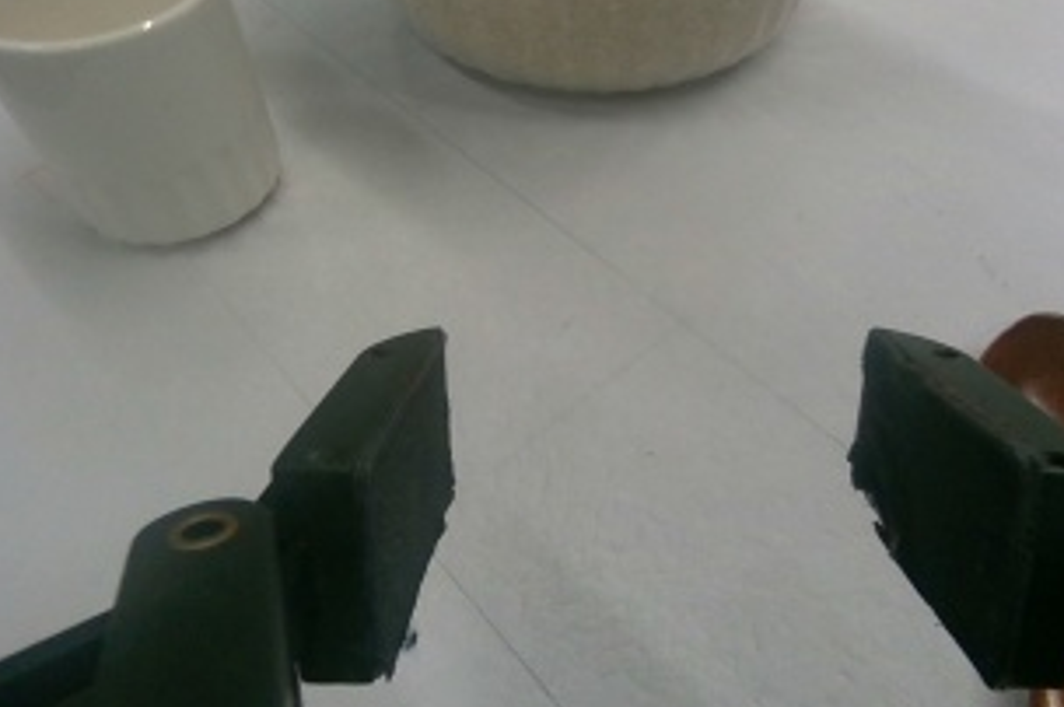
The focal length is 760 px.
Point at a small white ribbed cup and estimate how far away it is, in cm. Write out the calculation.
Position in the image: (162, 169)
Opposite edges: (26, 135), (236, 30)
Size in the image = √((236 − 26)² + (135 − 30)²) = 235 px
True size ≈ 6.0 cm
Distance from the camera = focal length × true size / size in the image = 760 × 6.0 / 235 = 19.4 cm
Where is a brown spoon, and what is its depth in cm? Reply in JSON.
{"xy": [1048, 351], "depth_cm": 18.5}
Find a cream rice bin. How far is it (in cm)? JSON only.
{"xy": [568, 5], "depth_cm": 23.2}
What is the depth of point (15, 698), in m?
0.06
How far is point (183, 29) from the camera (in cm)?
18.8
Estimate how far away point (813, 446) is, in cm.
19.0
